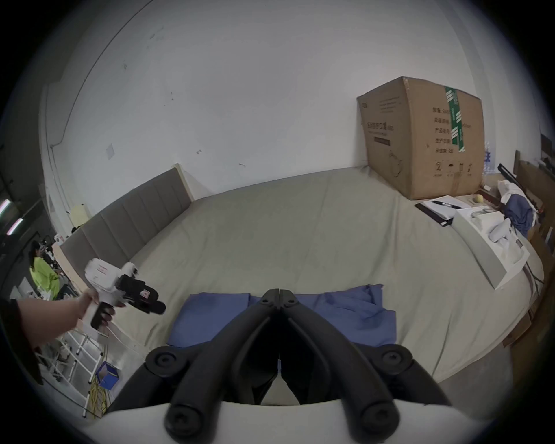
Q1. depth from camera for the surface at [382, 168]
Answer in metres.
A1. 0.774

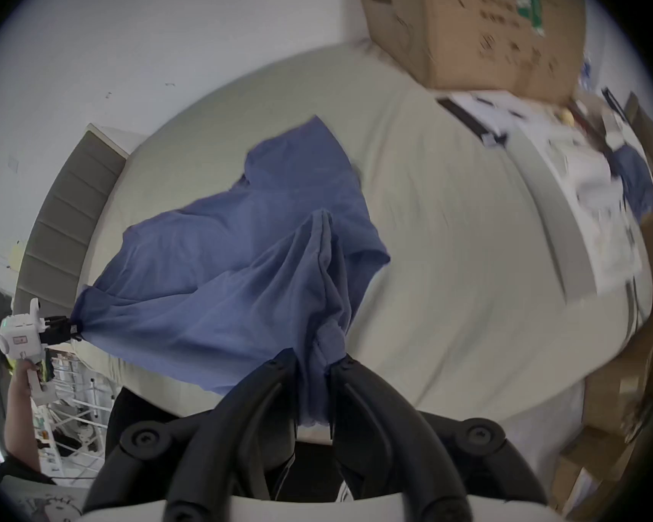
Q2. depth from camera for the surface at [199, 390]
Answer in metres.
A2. 0.269

